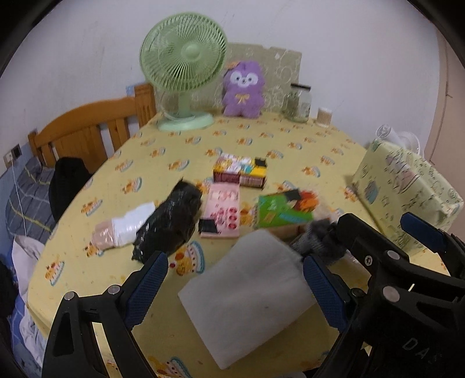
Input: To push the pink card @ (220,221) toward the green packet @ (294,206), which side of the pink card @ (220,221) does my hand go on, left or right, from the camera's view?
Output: left
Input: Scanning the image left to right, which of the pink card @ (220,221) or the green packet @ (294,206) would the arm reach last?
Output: the green packet
